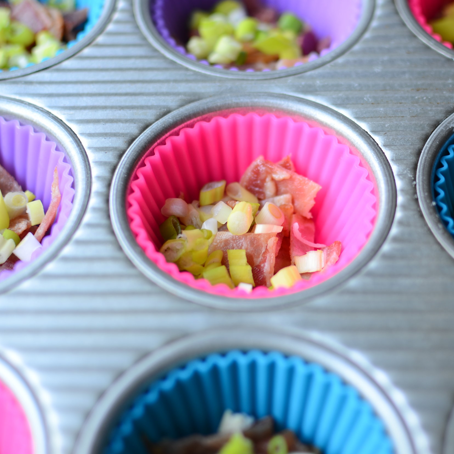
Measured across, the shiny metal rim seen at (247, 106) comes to 8 centimeters.
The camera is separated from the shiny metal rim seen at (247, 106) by 24 centimeters.
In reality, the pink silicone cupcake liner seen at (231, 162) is 7 centimeters wide.
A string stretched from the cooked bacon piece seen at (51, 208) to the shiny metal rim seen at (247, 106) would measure 6 centimeters.
